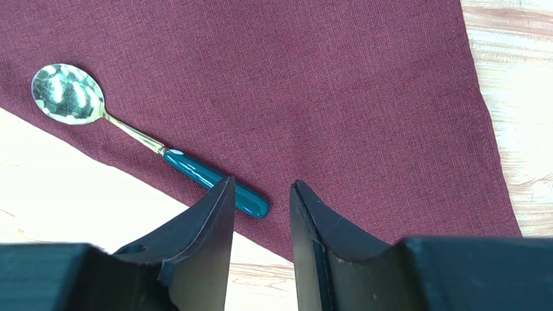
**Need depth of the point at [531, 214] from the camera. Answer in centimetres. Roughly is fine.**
Roughly 23 centimetres

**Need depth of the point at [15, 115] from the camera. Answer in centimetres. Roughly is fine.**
Roughly 23 centimetres

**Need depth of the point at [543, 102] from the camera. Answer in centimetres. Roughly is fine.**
Roughly 22 centimetres

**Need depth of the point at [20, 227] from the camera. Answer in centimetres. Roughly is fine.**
Roughly 26 centimetres

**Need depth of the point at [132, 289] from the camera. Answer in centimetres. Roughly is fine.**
Roughly 4 centimetres

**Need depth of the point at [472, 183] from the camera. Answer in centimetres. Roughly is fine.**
Roughly 23 centimetres

